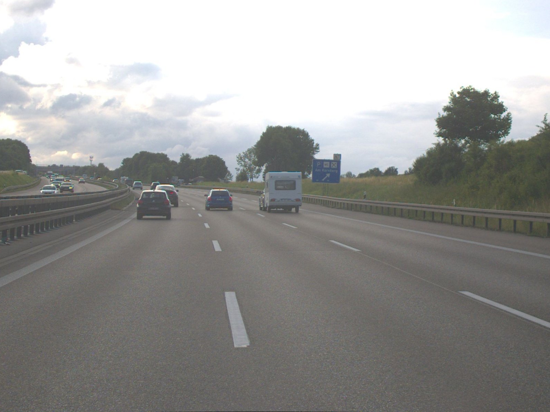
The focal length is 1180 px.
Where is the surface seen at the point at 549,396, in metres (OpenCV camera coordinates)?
(2.03, 1.40, 8.77)

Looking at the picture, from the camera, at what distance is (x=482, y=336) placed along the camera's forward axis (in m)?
12.3

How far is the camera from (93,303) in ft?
50.1

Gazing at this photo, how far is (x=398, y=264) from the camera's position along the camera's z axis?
23388mm

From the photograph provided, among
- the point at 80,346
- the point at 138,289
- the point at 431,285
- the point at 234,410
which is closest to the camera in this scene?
the point at 234,410

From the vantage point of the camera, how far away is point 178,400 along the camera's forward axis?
27.7 feet

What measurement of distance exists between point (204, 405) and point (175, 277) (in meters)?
11.6

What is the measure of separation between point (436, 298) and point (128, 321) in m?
5.01

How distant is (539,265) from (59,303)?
36.6 ft

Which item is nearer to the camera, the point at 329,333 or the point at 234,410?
the point at 234,410

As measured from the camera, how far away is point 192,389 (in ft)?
28.9

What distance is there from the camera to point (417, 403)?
835 centimetres

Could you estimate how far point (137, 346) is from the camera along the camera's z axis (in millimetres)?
11143

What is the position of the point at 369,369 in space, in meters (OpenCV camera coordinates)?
(0.79, 1.37, 9.93)

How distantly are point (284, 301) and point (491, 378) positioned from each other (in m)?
6.35

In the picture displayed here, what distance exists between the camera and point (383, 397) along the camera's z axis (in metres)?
8.61

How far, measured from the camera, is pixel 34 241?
3042 cm

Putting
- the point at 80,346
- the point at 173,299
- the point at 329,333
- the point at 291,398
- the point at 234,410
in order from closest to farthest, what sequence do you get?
the point at 234,410, the point at 291,398, the point at 80,346, the point at 329,333, the point at 173,299

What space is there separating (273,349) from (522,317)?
13.6ft

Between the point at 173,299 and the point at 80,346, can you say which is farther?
the point at 173,299

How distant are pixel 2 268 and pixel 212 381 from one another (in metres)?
13.0

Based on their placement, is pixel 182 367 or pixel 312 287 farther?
pixel 312 287

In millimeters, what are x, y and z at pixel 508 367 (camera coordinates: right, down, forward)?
(1986, 1367, 10057)
